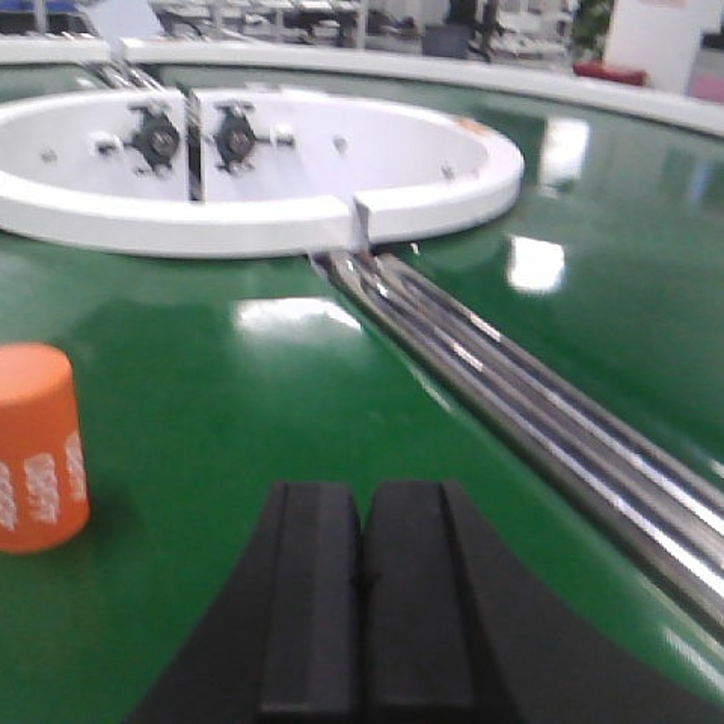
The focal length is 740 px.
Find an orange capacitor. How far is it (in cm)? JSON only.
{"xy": [14, 398], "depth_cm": 28.7}
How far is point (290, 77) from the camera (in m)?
1.46
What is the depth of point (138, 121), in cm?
101.5
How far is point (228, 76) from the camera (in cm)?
142.3
